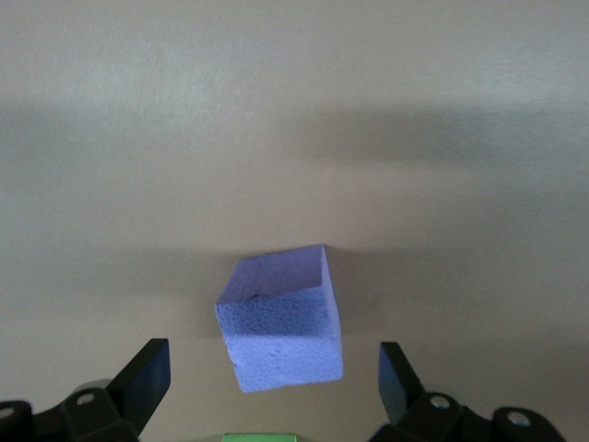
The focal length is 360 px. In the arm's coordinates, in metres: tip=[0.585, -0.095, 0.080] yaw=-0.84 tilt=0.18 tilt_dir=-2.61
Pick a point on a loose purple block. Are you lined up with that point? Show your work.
Loose purple block: pixel (281, 322)
Going straight down, the gripper lands at: (279, 329)
Error right in the image ≈ 0.001 m
Error up in the image ≈ 0.004 m
Image right, in the arm's axes = (cos(yaw), sin(yaw)) = (cos(-0.84), sin(-0.84)) = (0.667, -0.745)
Image up, in the arm's axes = (-sin(yaw), cos(yaw)) = (0.745, 0.667)
Move = error right * image right + error up * image up = 0.001 * (0.667, -0.745) + 0.004 * (0.745, 0.667) = (0.004, 0.002) m
Target = tip + move = (0.585, -0.095) + (0.004, 0.002) = (0.589, -0.093) m
Length of the move = sqrt(0.004^2 + 0.002^2) = 0.004 m
Lined up (within 0.02 m)? 0.004 < 0.02, so yes
